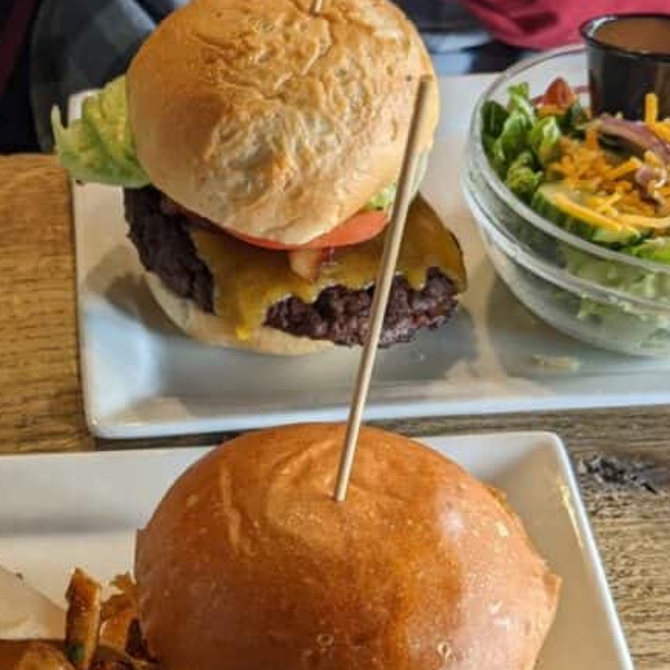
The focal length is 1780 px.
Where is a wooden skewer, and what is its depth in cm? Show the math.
Pixel: (382, 287)
Edges: (338, 498), (427, 74)
Size in pixels = sqrt((427 - 338)^2 + (498 - 74)^2) = 433 px
Physical size: about 9.8 cm
Depth = focal length * physical size / size in pixels = 1780 * 9.8 / 433 = 40.3 cm
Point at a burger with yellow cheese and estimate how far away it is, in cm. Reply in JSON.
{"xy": [270, 165], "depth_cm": 56.0}
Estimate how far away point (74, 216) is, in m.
0.67
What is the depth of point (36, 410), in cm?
60.1
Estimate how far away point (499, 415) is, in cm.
59.6
